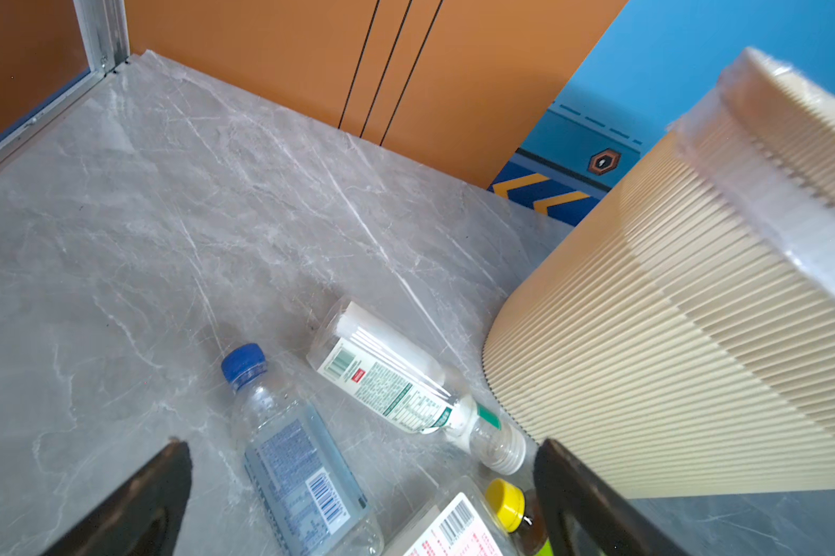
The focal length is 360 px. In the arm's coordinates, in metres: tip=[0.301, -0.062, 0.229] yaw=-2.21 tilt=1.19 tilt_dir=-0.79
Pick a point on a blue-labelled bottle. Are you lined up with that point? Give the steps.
Blue-labelled bottle: at (321, 519)
Spot straight below the gripper: (252, 536)
Error right in the picture ≈ 0.034 m
Error up in the picture ≈ 0.004 m
Picture right, in the arm's axes = (cos(yaw), sin(yaw)) = (cos(-2.21), sin(-2.21)) = (-0.597, -0.803)
Picture up, in the arm's axes = (-sin(yaw), cos(yaw)) = (0.803, -0.597)
Move = error right × picture right + error up × picture up = 0.034 × (-0.597, -0.803) + 0.004 × (0.803, -0.597) = (-0.017, -0.030) m
New position = tip + move = (0.301, -0.062) + (-0.017, -0.030) = (0.284, -0.092) m
Length of the move = √((-0.017)² + (-0.030)²) = 0.034 m
Lined up (within 0.02 m)? 0.034 ≥ 0.02, so no
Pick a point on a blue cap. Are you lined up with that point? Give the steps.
Blue cap: at (244, 358)
Spot straight below the gripper: (252, 536)
Error right in the picture ≈ -0.030 m
Error up in the picture ≈ 0.100 m
Picture right, in the arm's axes = (cos(yaw), sin(yaw)) = (cos(-2.21), sin(-2.21)) = (-0.597, -0.803)
Picture up, in the arm's axes = (-sin(yaw), cos(yaw)) = (0.803, -0.597)
Move = error right × picture right + error up × picture up = -0.030 × (-0.597, -0.803) + 0.100 × (0.803, -0.597) = (0.098, -0.036) m
New position = tip + move = (0.301, -0.062) + (0.098, -0.036) = (0.399, -0.098) m
Length of the move = √(0.098² + (-0.036)²) = 0.104 m
Lined up (within 0.02 m)? 0.104 ≥ 0.02, so no
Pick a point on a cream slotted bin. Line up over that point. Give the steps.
Cream slotted bin: at (686, 347)
Spot straight below the gripper: (252, 536)
Error right in the picture ≈ 0.235 m
Error up in the picture ≈ 0.083 m
Picture right, in the arm's axes = (cos(yaw), sin(yaw)) = (cos(-2.21), sin(-2.21)) = (-0.597, -0.803)
Picture up, in the arm's axes = (-sin(yaw), cos(yaw)) = (0.803, -0.597)
Move = error right × picture right + error up × picture up = 0.235 × (-0.597, -0.803) + 0.083 × (0.803, -0.597) = (-0.074, -0.238) m
New position = tip + move = (0.301, -0.062) + (-0.074, -0.238) = (0.227, -0.300) m
Length of the move = √((-0.074)² + (-0.238)²) = 0.249 m
Already lined up (within 0.02 m)? 0.249 ≥ 0.02, so no
